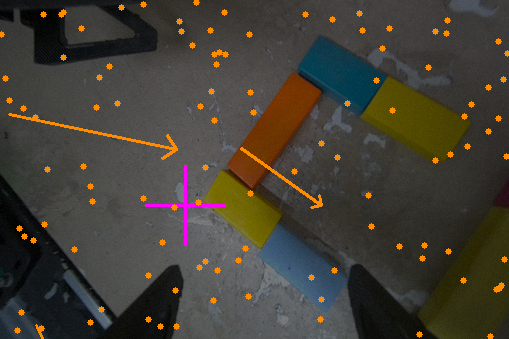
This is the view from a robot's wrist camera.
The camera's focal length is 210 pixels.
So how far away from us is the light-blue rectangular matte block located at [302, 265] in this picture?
6 inches.
